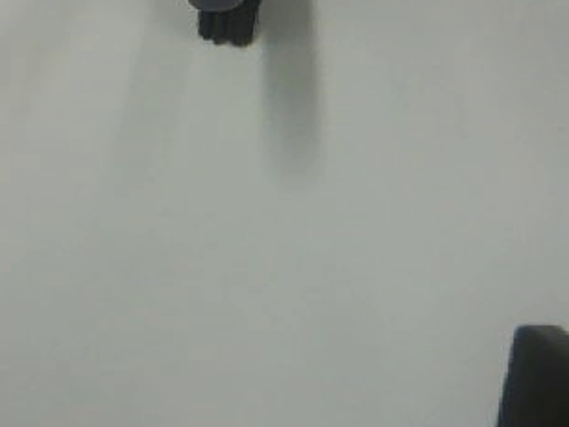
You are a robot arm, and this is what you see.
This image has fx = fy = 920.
Is the point at (172, 268) further away from the camera than the point at (521, 58)? Yes or no? Answer: No.
The point at (172, 268) is how far from the point at (521, 58) (m)? Answer: Approx. 0.260 metres.
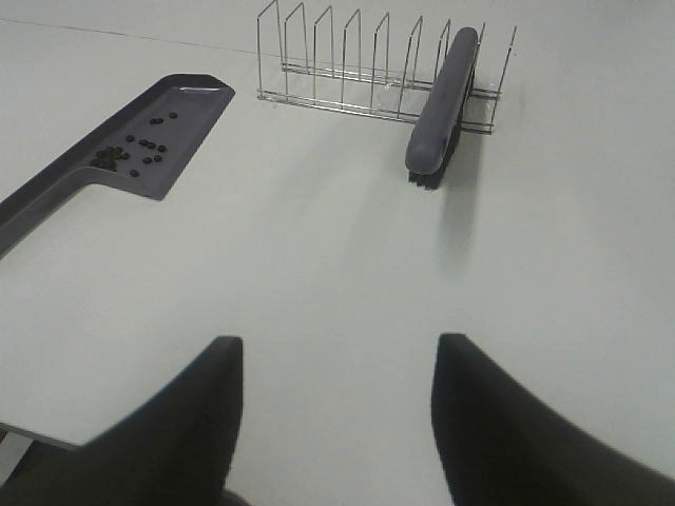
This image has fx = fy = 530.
Is the brush at (441, 100) further away from the camera than the dustpan at (117, 147)? Yes or no? Answer: No.
The brush at (441, 100) is how far from the point at (409, 440) (m)? Answer: Approx. 0.275 metres.
